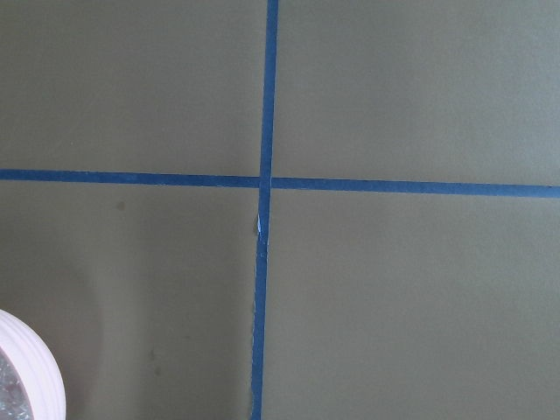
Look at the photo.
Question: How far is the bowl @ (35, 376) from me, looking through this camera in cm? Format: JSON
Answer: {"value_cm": 27.6}

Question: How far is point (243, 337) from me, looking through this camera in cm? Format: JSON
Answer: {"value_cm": 35.7}

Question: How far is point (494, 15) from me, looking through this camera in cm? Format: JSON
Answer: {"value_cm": 36.2}

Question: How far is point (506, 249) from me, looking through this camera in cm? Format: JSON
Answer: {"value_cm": 35.4}

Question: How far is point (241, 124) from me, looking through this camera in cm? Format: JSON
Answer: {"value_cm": 36.5}

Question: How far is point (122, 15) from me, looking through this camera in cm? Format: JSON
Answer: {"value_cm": 37.4}

